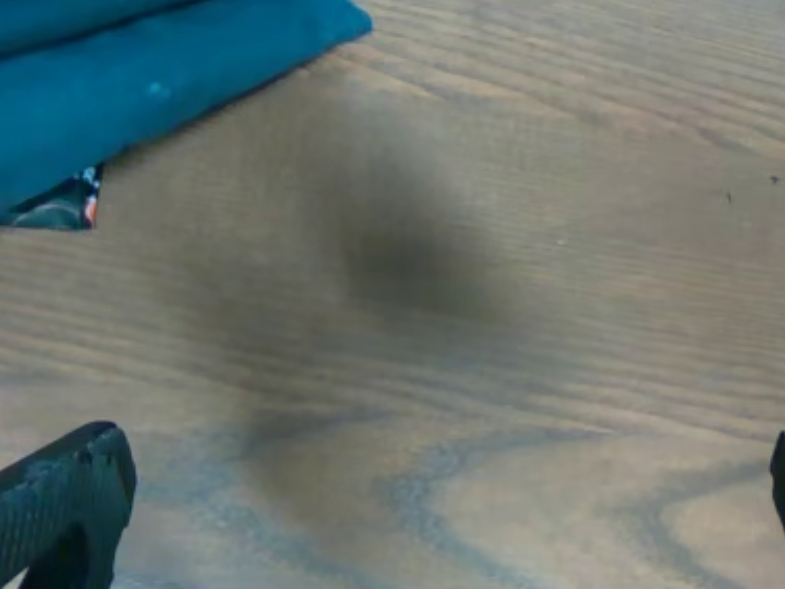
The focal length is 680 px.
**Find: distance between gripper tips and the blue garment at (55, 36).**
About 264 mm from the blue garment at (55, 36).

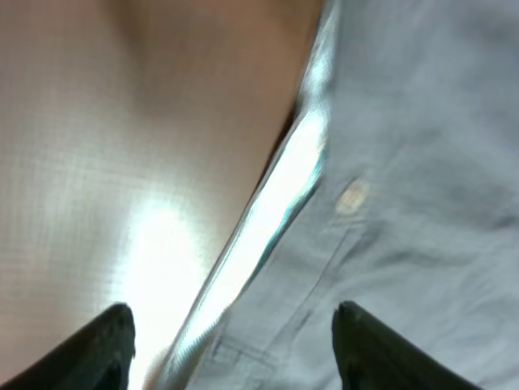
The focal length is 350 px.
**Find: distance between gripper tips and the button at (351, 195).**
About 137 mm from the button at (351, 195).

